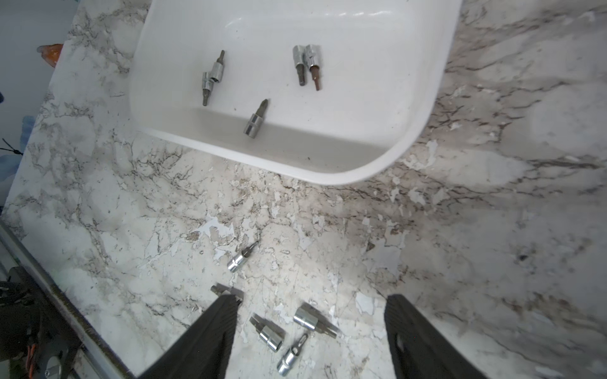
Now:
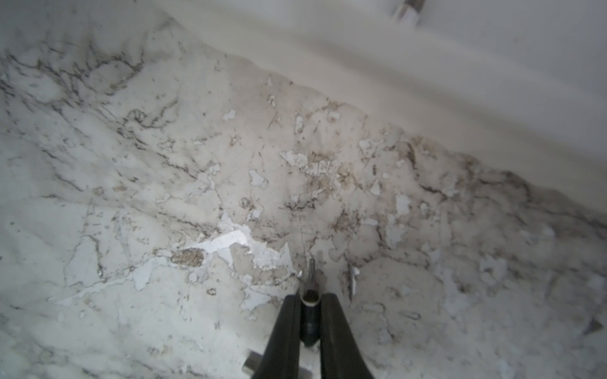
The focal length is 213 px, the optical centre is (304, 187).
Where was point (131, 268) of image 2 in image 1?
[170, 245]
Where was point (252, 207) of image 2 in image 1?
[218, 207]
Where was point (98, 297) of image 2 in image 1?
[156, 263]
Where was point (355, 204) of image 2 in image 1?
[258, 199]
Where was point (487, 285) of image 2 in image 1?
[317, 230]
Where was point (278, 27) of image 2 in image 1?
[226, 132]
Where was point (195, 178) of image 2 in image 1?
[197, 198]
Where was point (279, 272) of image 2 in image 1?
[229, 238]
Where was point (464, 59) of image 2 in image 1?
[291, 131]
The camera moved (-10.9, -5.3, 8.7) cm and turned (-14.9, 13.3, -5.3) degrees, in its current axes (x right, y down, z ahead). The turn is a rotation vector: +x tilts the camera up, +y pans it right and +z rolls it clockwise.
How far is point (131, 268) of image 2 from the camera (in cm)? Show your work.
In image 1: (170, 245)
Lens distortion: small
Without the rotation = (170, 245) rotated by (14.9, -13.3, 5.3) degrees = (91, 177)
Parallax in y = 177 - 268 = -91 px
Pixels from centre = 177 - 187 = -10 px
Depth = (focal length * move down - pixels from centre * move ahead) / parallax = (213 * (-5.3) - (-10) * 8.7) / (-91) = (-1128.9 - (-87)) / (-91) = -1041.9 / (-91) = 11.4 cm
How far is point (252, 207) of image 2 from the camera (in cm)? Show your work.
In image 1: (218, 207)
Lens distortion: small
Without the rotation = (218, 207) rotated by (14.9, -13.3, 5.3) degrees = (152, 138)
Parallax in x = 152 - 252 = -100 px
Pixels from centre = 152 - 304 = -152 px
Depth = (focal length * move right - pixels from centre * move ahead) / parallax = (213 * (-10.9) - (-152) * 8.7) / (-100) = (-2321.7 - (-1322.4)) / (-100) = -999.3 / (-100) = 10.0 cm
